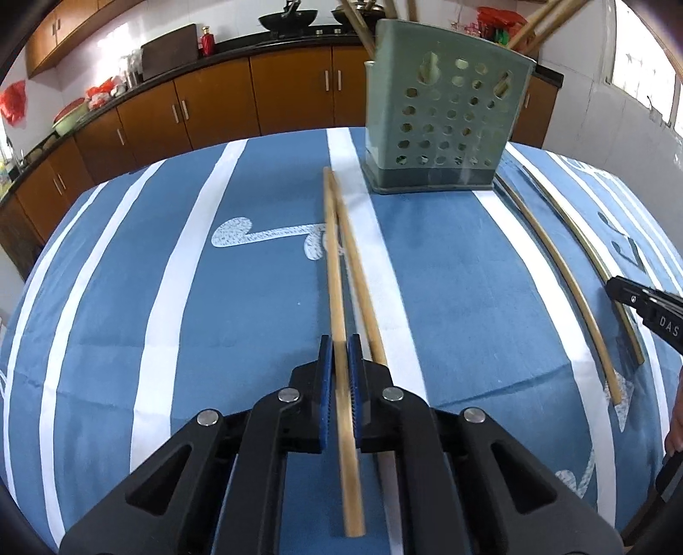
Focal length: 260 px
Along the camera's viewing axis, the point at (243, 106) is 100.9 cm out.
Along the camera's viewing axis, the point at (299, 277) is 15.9 cm out.
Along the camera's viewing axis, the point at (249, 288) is 15.4 cm out.
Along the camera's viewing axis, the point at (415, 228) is 18.6 cm out.
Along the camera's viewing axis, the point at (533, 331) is 13.0 cm out.
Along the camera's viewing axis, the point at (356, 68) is 95.5 cm out.
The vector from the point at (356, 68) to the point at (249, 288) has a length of 128.1 cm.
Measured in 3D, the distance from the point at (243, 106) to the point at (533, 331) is 135.8 cm.
